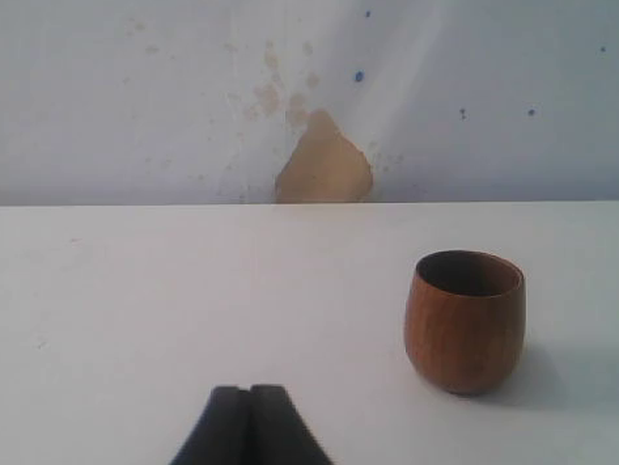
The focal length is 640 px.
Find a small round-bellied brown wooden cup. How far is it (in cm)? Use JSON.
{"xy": [465, 312], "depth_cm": 37.7}
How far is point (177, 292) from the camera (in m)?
0.541
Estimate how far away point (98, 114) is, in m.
0.680
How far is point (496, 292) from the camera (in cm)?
41.9
